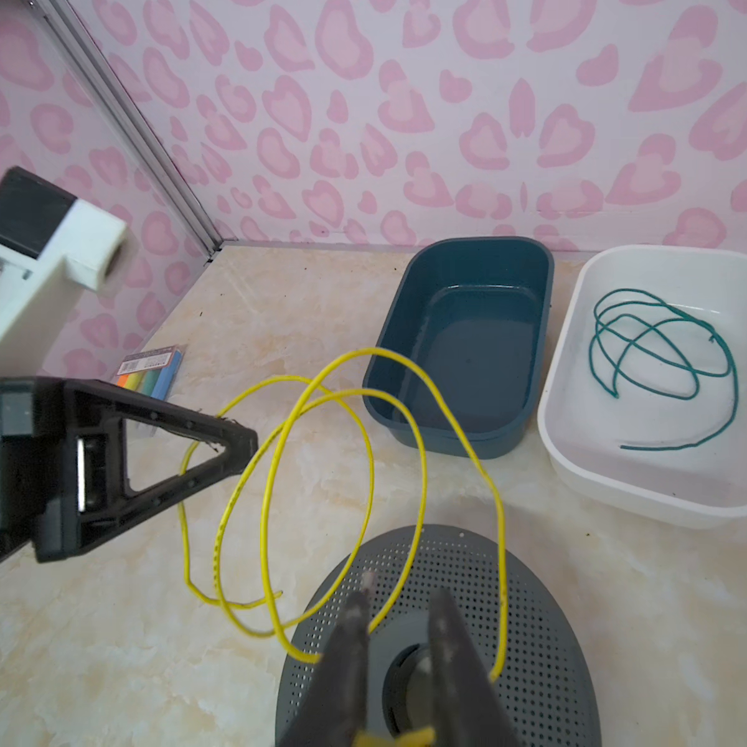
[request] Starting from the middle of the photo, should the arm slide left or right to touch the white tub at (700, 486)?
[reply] right
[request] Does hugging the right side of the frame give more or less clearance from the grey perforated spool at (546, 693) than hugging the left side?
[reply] less
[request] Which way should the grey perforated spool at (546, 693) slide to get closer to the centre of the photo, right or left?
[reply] left
